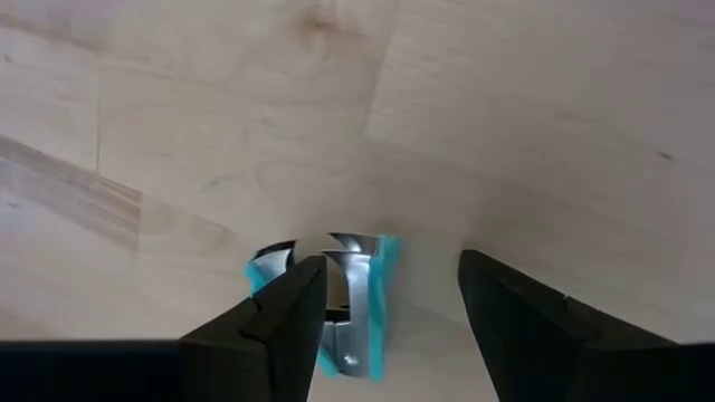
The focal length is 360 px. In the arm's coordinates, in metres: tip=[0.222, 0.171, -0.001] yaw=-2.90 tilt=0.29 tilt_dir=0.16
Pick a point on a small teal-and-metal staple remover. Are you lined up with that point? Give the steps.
Small teal-and-metal staple remover: pixel (355, 293)
Going straight down, the gripper lands at: (391, 262)
Offset right in the picture ≈ -0.009 m
Offset up in the picture ≈ -0.008 m
Picture right, in the arm's axes = (cos(yaw), sin(yaw)) = (cos(-2.90), sin(-2.90)) = (-0.971, -0.239)
Picture up, in the arm's axes = (-sin(yaw), cos(yaw)) = (0.239, -0.971)
Move = offset right × picture right + offset up × picture up = -0.009 × (-0.971, -0.239) + (-0.008) × (0.239, -0.971) = (0.007, 0.010) m
Goal = tip + move = (0.222, 0.171) + (0.007, 0.010) = (0.229, 0.181) m
Length of the move = √(0.007² + 0.010²) = 0.012 m
Lined up (within 0.02 m)? 0.012 < 0.02, so yes
